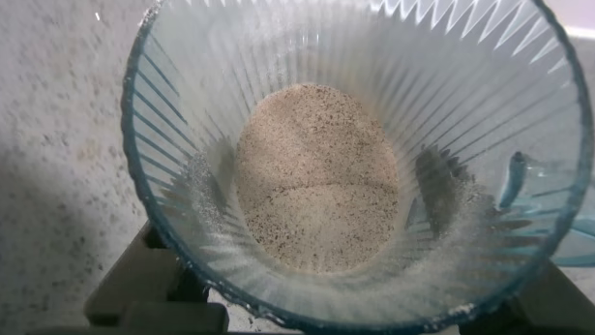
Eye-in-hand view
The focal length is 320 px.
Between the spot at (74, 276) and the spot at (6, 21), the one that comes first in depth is the spot at (74, 276).
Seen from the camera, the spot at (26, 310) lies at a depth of 0.16m.
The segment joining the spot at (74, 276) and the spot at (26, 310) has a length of 0.03m.
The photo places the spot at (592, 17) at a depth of 0.22m.
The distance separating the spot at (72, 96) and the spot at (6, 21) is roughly 0.08m.
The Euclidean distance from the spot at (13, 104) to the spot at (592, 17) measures 0.40m.
